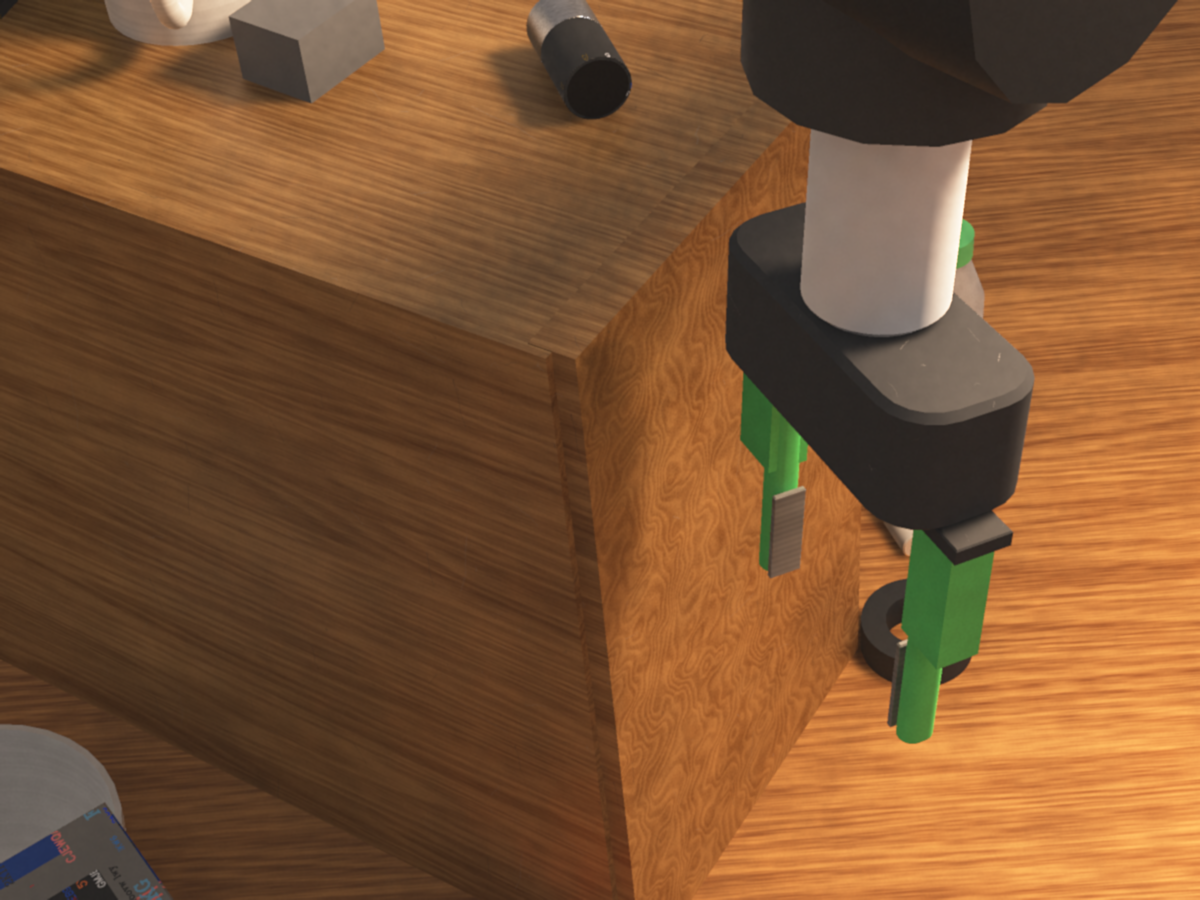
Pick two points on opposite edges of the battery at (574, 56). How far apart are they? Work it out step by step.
Real span: about 2.5 cm
Edge pixels: (548, 72), (608, 38)
Span in pixels = sqrt((608 - 548)^2 + (72 - 38)^2) = 69 px
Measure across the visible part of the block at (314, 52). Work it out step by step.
Real span: about 5.4 cm
Edge pixels: (237, 52), (379, 52)
Span in pixels = 379 - 237 = 142 px
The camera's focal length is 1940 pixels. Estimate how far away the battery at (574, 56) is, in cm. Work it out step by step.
Depth = focal length * real span / span in pixels = 1940 * 2.5 / 69 = 70.3 cm
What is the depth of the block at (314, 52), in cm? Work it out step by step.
Depth = focal length * real span / span in pixels = 1940 * 5.4 / 142 = 73.8 cm
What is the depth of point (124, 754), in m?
0.969
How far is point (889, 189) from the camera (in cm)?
51.6
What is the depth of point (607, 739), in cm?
74.8
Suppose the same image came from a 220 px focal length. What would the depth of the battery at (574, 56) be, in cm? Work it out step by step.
Depth = focal length * real span / span in pixels = 220 * 2.5 / 69 = 8.0 cm
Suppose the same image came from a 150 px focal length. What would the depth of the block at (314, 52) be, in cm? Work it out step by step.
Depth = focal length * real span / span in pixels = 150 * 5.4 / 142 = 5.7 cm
